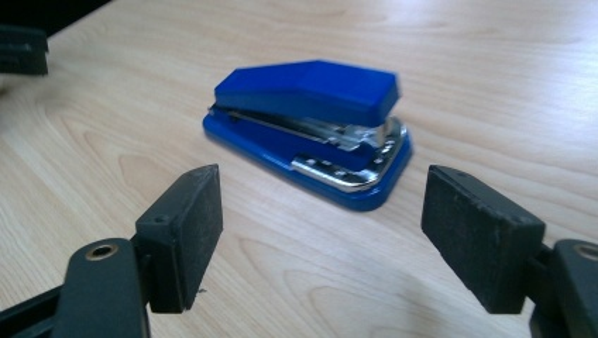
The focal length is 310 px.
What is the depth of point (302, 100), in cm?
14.3
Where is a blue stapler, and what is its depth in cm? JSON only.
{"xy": [298, 113], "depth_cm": 15.2}
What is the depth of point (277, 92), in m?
0.151
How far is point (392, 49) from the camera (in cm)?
23.3
